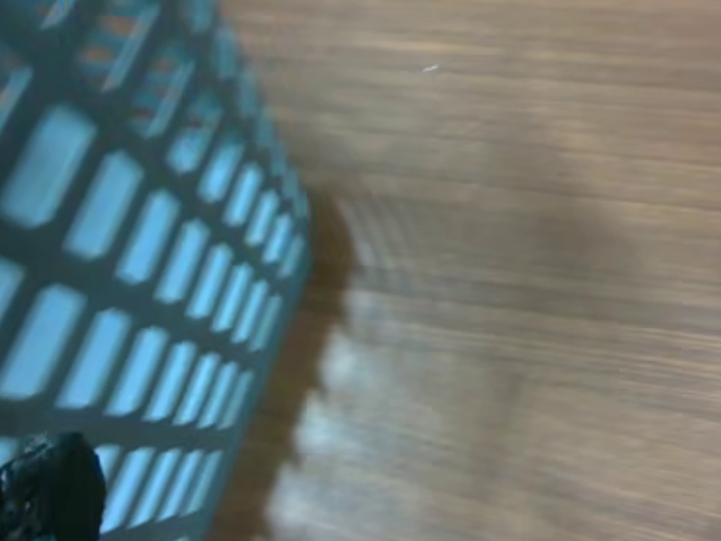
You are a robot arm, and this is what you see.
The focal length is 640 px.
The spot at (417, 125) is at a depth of 0.38 m.
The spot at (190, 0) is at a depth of 0.19 m.
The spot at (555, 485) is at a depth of 0.29 m.
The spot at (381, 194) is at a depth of 0.37 m.
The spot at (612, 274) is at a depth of 0.32 m.
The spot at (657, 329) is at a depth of 0.31 m.
